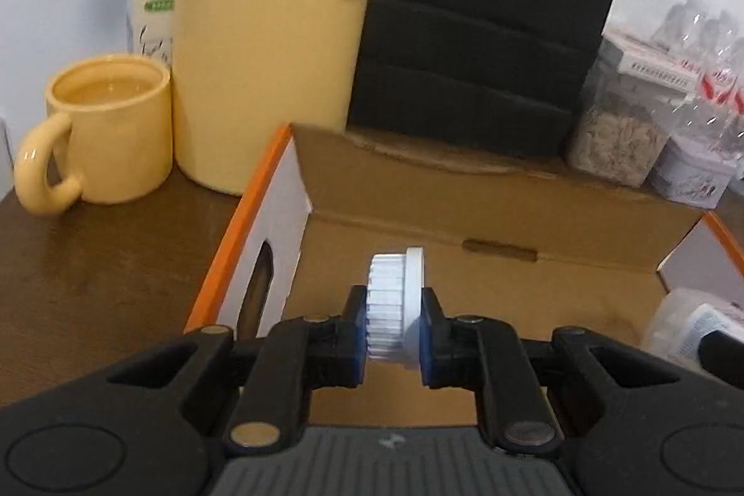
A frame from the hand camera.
Operator: When packing a bag, which of the white ridged lid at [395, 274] or the yellow mug is the bulkier item to fit in?
Robot: the yellow mug
Operator: Which item needs only a narrow doorway for the arm to carry it through, the yellow mug or the white ridged lid?
Robot: the white ridged lid
Operator: If you guide a person sharing the camera's view toward the yellow mug by clock directions, with 12 straight ahead, is it closer to 3 o'clock or 9 o'clock?
Robot: 9 o'clock
Operator: Suppose you skip the yellow mug except when it is nearer the camera than the white ridged lid. Do you skip the yellow mug?
Robot: yes
Operator: Which sideways nudge to the white ridged lid is the risky one with the yellow mug nearby, left or right from the camera's view?
Robot: left
Operator: A curtain is lowered over the photo from its top edge. Which of the yellow mug or the white ridged lid gets covered first?
Robot: the yellow mug
